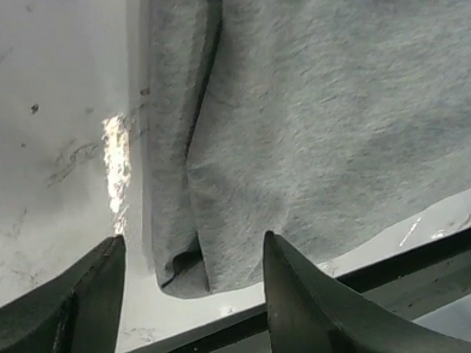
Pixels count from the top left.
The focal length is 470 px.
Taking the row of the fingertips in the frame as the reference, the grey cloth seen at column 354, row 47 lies above it.
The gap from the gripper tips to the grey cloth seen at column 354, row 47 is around 3.1 inches.
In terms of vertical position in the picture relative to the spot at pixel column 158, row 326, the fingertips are further up.
